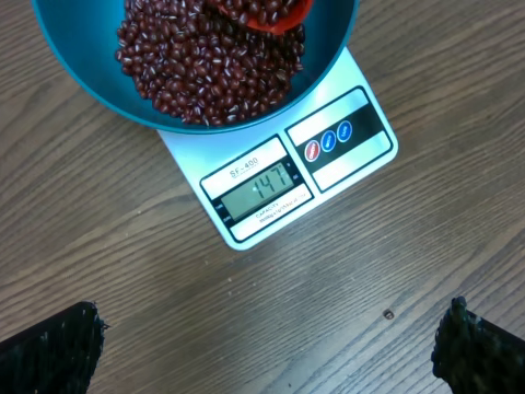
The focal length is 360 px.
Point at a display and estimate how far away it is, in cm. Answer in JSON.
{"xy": [270, 184], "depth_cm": 26.5}
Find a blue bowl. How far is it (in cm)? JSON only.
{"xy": [79, 22], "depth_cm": 20.5}
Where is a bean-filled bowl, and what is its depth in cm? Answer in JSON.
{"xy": [195, 74], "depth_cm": 21.8}
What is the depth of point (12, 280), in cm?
26.9
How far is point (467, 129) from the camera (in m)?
0.295
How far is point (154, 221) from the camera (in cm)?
27.7
